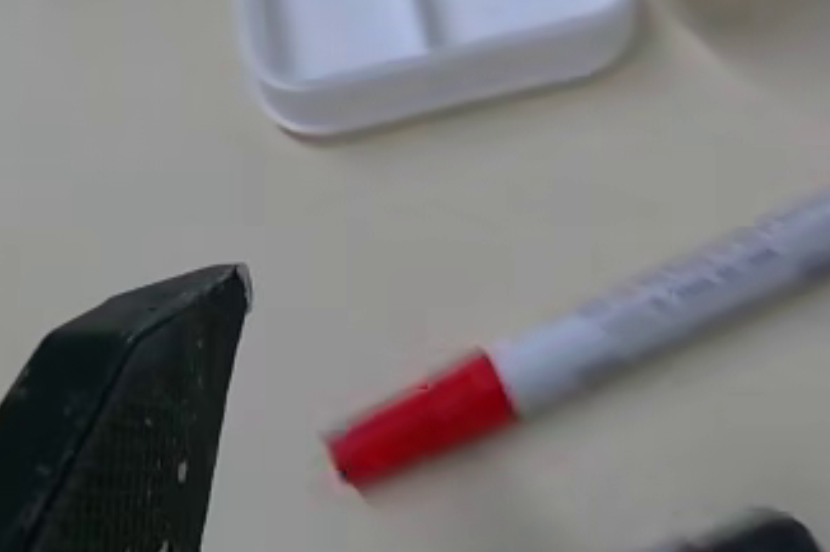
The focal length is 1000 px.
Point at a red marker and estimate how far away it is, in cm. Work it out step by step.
Pixel: (546, 365)
Endpoints: (634, 283), (665, 347)
Apparent size = √((665 − 634)² + (347 − 283)²) = 71 px
Physical size ≈ 1.3 cm
Distance = focal length × physical size / apparent size = 1000 × 1.3 / 71 = 18.3 cm
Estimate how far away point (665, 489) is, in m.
0.18
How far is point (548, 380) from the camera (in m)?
0.18
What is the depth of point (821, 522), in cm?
17.2
